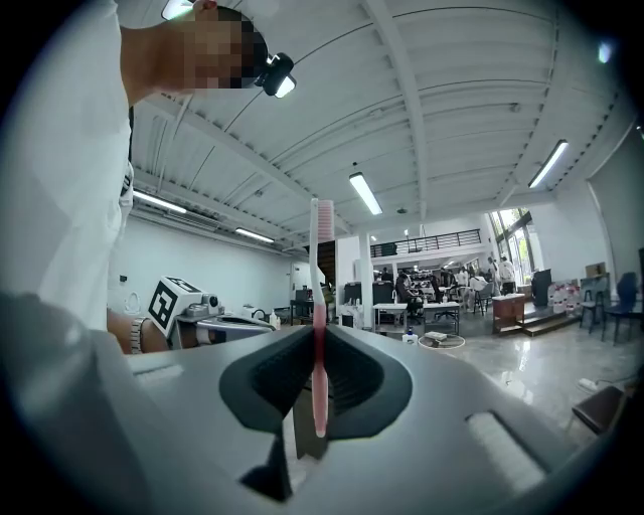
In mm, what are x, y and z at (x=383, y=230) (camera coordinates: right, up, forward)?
(1588, 586, 3765)

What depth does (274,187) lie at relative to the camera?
2502mm

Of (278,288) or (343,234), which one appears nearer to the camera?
(343,234)

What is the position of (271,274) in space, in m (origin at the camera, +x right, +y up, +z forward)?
(-1.899, -0.766, 5.430)

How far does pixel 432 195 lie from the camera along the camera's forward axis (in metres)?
2.546

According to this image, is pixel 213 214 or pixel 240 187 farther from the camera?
pixel 213 214

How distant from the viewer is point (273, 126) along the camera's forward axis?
137.6cm

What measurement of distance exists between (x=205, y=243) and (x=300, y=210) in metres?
3.042

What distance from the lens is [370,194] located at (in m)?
2.155

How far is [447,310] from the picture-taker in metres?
2.343

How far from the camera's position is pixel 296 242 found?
506.9 centimetres

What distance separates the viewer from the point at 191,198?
2376mm

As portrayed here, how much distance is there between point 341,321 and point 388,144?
3471 mm

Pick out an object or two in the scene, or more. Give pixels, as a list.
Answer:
- pink toothbrush [320,293]

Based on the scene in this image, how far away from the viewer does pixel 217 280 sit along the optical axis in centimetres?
400.1

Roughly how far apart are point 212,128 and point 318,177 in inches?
63.66

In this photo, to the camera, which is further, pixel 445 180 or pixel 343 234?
pixel 343 234

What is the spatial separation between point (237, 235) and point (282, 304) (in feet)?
9.861
